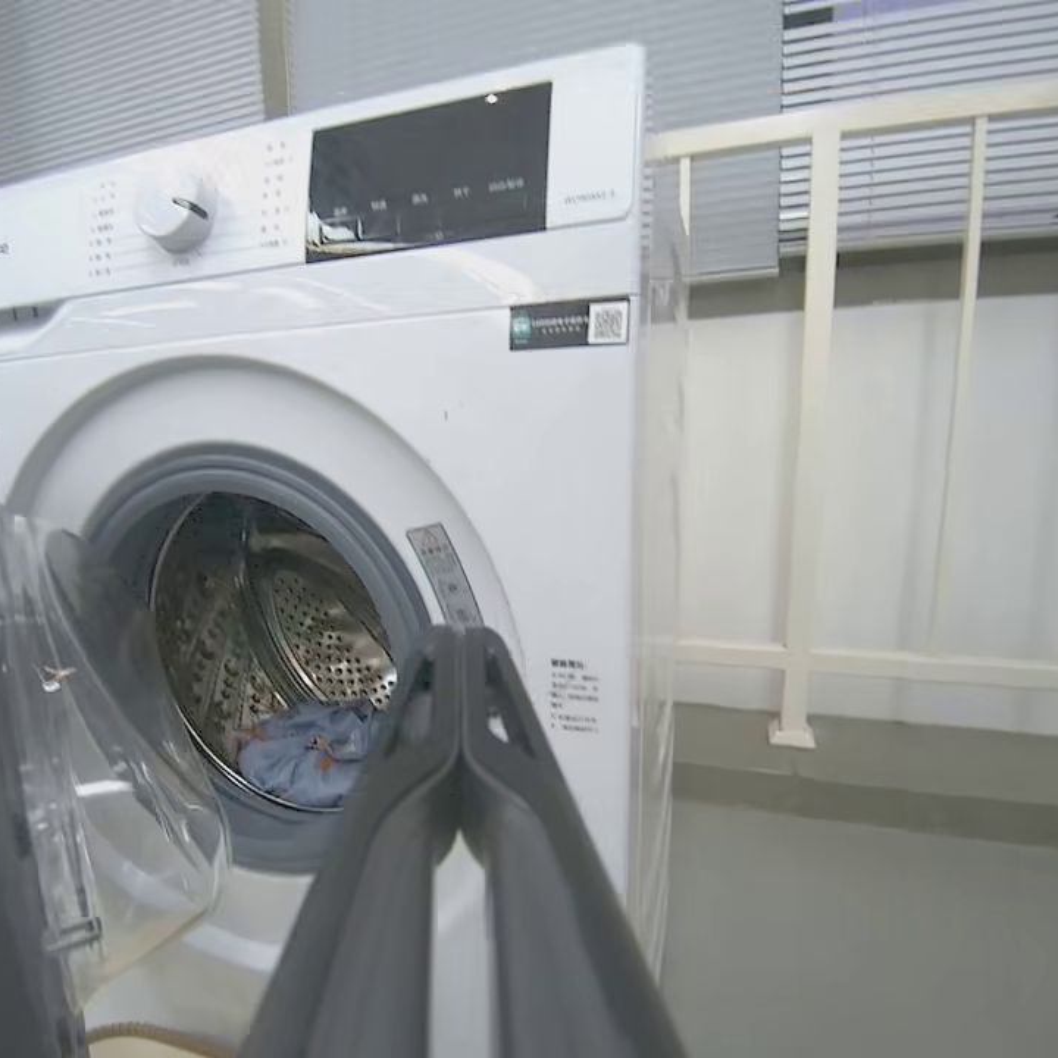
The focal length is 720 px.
Would swinging the camera left bring the washing machine at (297,372) closer to the middle of the image?
Answer: yes
If the image were mistakenly rotated a full 360 degrees, which side of centre would the white knob land on, right or left?
Answer: left
Is the white knob closer to the image's left edge than to its right edge?
Answer: yes
